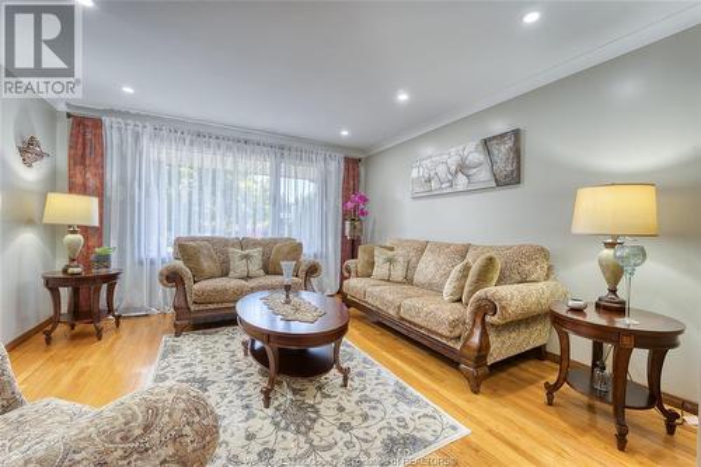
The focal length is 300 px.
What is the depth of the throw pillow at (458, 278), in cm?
259.0
